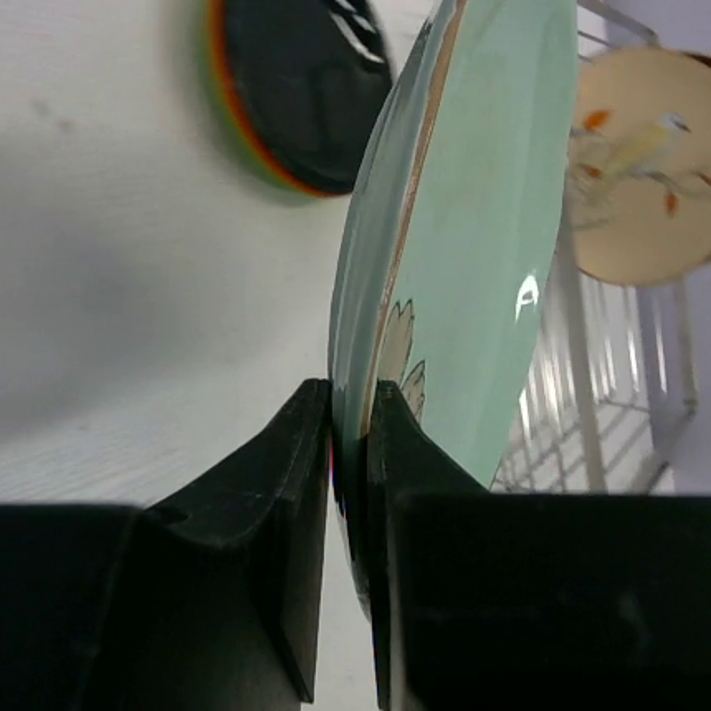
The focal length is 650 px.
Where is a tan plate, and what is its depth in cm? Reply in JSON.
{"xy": [670, 147], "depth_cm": 55.4}
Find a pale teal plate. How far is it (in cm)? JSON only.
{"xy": [457, 199], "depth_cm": 19.3}
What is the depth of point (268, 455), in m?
0.10
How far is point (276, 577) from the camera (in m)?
0.07
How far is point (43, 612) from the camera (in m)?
0.03
